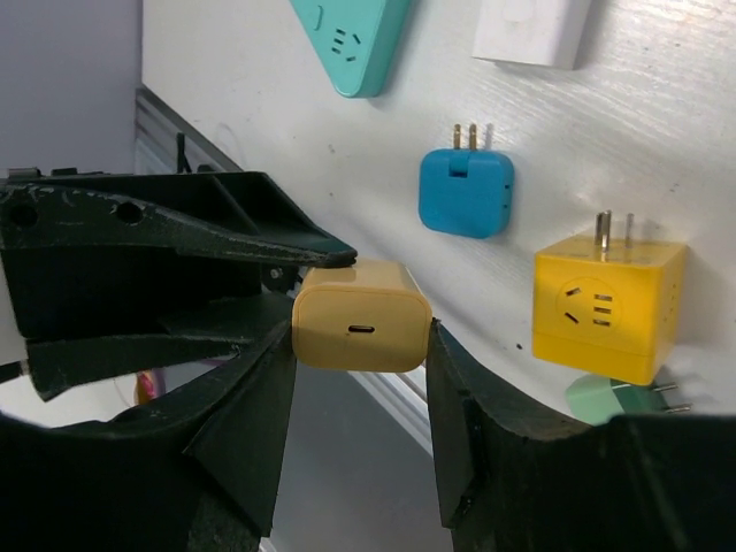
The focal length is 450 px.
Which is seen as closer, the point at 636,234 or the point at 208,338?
the point at 208,338

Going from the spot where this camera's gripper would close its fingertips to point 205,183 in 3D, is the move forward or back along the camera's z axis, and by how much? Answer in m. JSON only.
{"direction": "forward", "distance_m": 0.044}

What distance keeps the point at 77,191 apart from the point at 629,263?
0.745 ft

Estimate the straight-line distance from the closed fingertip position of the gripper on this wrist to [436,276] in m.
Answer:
0.211

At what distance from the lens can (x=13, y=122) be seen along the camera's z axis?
1.831 feet

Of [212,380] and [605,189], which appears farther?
[605,189]

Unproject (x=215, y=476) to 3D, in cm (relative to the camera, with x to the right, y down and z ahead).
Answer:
(-2.6, 3.3, 7.3)

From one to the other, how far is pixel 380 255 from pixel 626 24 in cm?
23.3

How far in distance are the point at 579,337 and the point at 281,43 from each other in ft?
1.189

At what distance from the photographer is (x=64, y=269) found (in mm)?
172

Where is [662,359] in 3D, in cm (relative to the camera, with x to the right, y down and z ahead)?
(14.3, 4.3, 22.3)

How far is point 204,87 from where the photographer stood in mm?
522

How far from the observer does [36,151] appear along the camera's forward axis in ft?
1.945

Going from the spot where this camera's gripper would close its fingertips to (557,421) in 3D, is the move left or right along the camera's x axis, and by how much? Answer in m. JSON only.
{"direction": "right", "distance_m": 0.034}

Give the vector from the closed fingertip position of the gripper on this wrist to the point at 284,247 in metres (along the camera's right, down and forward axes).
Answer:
(-0.027, -0.028, 0.010)

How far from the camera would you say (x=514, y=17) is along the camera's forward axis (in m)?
0.237

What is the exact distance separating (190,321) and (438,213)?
0.190 m

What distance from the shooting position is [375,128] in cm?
36.1

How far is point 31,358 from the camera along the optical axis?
167 millimetres

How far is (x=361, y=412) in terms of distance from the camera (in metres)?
0.461

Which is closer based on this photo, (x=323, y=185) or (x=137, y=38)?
(x=323, y=185)

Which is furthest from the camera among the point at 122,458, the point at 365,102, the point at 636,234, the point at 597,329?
the point at 365,102

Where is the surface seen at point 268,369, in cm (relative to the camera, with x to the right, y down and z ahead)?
(-2.6, 2.3, 10.7)

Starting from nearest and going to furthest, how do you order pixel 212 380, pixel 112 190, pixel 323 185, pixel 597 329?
1. pixel 212 380
2. pixel 112 190
3. pixel 597 329
4. pixel 323 185

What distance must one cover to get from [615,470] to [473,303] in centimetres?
30.3

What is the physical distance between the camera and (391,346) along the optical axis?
14.0cm

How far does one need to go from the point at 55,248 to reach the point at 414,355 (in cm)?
14.0
